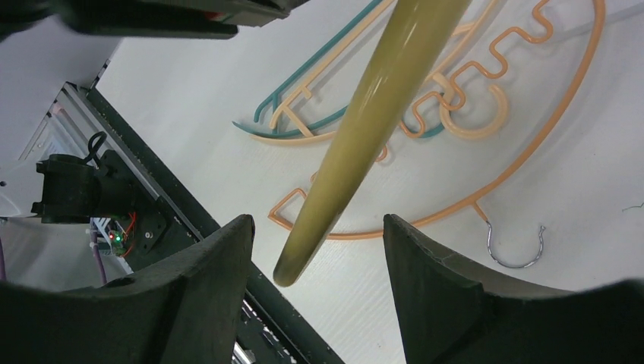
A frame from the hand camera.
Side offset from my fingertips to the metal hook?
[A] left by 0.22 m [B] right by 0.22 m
B

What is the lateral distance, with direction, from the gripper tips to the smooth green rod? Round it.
right by 0.02 m

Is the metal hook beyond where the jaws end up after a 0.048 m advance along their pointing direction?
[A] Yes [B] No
A

